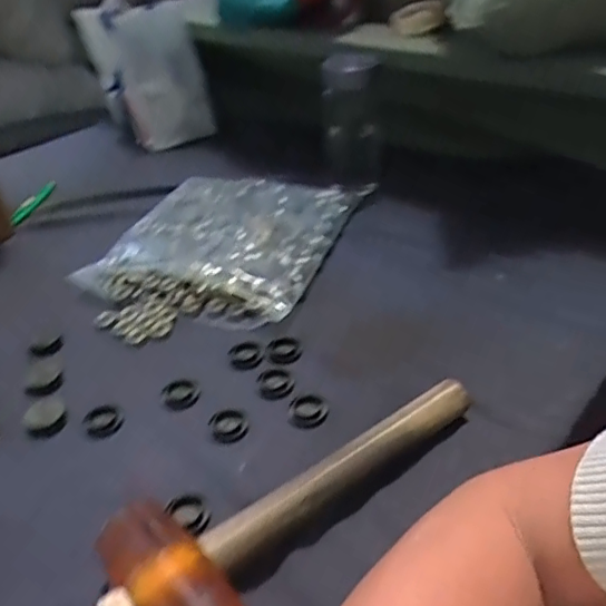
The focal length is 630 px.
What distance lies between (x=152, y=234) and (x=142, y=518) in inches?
16.54

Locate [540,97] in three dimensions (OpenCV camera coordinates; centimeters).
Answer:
(26.3, -22.7, 70.0)

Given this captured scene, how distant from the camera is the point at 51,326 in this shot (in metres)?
0.644

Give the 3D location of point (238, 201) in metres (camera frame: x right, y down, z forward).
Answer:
(-0.083, -0.132, 0.822)

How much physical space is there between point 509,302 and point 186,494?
1.194 ft

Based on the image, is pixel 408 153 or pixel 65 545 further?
pixel 408 153

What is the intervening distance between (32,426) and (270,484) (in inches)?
8.24

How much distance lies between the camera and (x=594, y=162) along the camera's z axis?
31.57 inches

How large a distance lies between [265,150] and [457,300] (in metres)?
0.569

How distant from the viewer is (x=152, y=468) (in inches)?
19.76

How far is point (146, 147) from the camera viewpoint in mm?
1048

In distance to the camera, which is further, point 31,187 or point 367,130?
point 31,187

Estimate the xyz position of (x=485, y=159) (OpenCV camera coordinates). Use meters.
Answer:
(0.272, -0.214, 0.948)

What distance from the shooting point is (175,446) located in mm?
519

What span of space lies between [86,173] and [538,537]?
96.2cm

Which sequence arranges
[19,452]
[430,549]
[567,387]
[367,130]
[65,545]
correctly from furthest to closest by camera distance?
[367,130]
[567,387]
[19,452]
[65,545]
[430,549]

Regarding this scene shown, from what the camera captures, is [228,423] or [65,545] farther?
[228,423]

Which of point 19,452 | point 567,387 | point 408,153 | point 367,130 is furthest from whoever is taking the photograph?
point 408,153

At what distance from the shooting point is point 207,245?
74.2cm

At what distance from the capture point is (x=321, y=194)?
81.4 cm

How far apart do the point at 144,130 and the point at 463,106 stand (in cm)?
52.6

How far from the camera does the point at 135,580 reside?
37.4 cm

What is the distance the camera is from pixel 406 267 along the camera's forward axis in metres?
0.718
